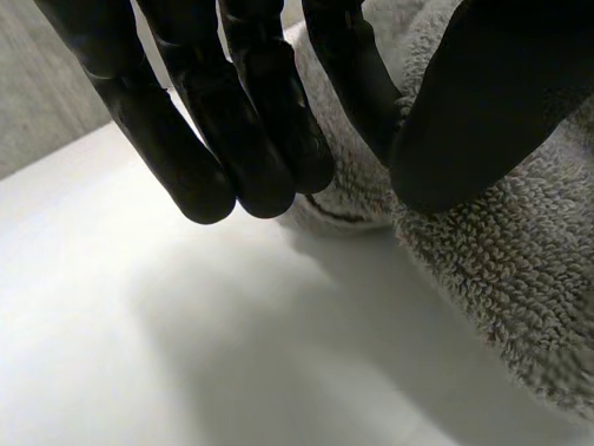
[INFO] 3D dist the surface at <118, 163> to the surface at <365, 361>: 0.339 m
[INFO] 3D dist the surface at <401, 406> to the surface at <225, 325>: 0.091 m
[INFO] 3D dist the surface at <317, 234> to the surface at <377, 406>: 0.107 m
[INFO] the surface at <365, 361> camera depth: 0.170 m
